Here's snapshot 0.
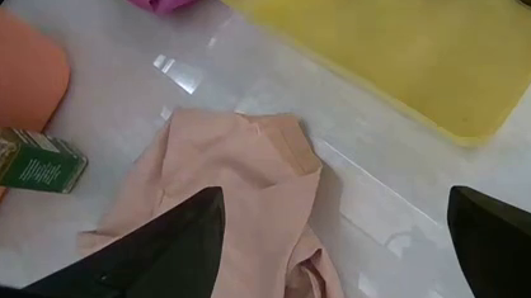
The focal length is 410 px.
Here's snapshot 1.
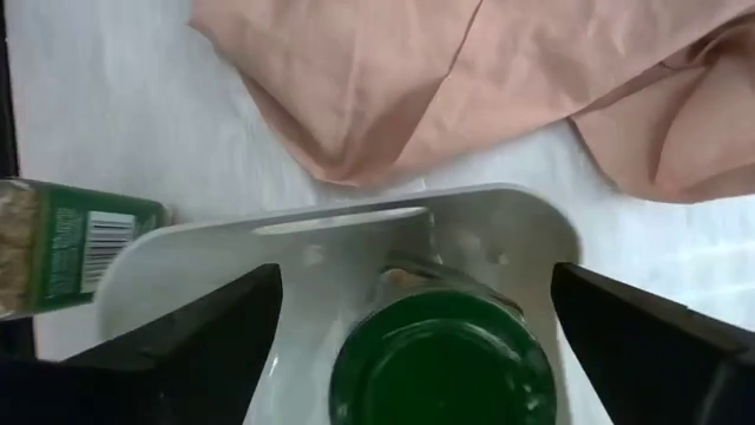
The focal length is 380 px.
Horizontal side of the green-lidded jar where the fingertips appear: right
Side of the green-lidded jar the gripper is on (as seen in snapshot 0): right
